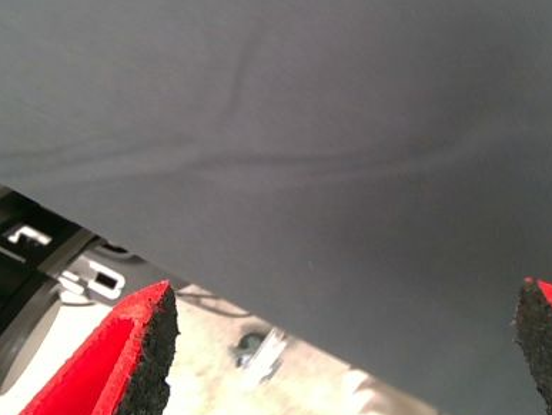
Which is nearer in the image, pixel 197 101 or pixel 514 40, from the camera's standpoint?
pixel 514 40

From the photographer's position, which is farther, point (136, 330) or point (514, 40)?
point (514, 40)

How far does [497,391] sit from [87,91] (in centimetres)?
21.4

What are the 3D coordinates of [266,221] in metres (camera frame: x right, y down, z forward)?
(-0.004, 0.005, 0.222)

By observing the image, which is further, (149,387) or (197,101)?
(197,101)

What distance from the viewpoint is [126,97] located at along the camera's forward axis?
0.670ft

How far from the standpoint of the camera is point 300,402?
169.8 cm

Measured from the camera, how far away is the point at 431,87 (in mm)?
184

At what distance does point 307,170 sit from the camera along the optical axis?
20.7 centimetres

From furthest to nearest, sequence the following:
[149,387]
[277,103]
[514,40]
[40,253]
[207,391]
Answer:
[207,391]
[40,253]
[277,103]
[514,40]
[149,387]

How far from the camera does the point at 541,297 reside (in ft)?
0.298

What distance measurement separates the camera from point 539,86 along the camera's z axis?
177mm

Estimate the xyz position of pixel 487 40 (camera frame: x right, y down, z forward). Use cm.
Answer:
(6.9, -5.4, 17.3)

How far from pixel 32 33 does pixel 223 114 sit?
2.95 inches

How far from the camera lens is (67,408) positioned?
0.073m

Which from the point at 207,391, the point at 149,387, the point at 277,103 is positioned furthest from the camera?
the point at 207,391

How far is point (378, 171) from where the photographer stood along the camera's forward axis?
0.666 feet

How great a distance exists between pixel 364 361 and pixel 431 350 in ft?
0.099

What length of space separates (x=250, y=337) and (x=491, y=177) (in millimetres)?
1401

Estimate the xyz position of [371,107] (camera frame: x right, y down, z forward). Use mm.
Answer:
(34, -35, 191)

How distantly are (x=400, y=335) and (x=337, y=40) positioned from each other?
0.425ft

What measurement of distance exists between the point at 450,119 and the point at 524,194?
41mm

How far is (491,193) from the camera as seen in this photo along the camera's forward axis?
20.0 cm
